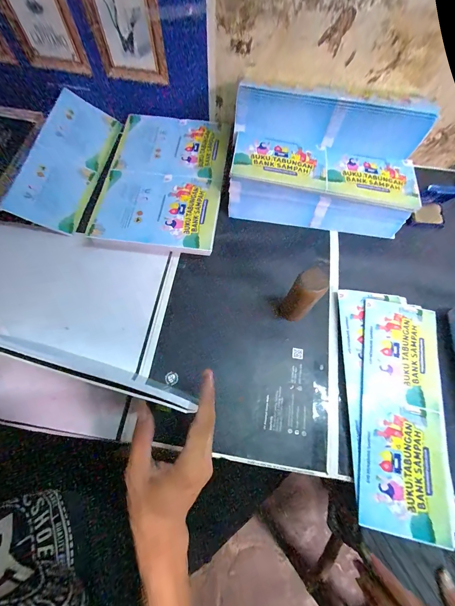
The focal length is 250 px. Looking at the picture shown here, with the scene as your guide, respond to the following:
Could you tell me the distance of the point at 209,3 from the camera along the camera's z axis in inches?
16.41

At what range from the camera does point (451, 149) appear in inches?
21.60

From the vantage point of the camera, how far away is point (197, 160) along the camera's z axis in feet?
1.633

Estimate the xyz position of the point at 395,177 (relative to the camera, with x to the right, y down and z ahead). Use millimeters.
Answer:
(286, -213, 436)

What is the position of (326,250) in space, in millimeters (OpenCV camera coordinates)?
(182, -97, 466)

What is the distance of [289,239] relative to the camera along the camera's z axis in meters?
0.474

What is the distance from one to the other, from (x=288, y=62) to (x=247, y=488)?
0.801 m

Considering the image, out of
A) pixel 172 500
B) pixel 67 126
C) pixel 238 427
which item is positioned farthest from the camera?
pixel 67 126

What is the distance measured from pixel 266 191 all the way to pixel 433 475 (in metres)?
0.476

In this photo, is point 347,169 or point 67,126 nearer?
point 347,169

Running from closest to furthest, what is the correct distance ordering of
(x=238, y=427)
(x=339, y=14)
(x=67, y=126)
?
1. (x=238, y=427)
2. (x=339, y=14)
3. (x=67, y=126)

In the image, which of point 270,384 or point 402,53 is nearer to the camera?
point 270,384

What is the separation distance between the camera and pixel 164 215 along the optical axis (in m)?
0.432

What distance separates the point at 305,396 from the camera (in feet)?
1.192

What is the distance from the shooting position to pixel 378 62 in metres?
0.446

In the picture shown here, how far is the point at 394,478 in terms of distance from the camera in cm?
31.4

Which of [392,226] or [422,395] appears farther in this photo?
[392,226]

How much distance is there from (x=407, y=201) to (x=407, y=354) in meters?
0.251

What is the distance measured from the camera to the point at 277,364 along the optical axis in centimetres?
38.2

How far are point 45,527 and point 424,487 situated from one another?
48.5 cm

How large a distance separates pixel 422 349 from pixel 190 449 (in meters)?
0.372

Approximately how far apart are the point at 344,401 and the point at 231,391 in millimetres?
166

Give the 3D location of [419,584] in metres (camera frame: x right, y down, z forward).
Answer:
(0.268, 0.394, 0.337)
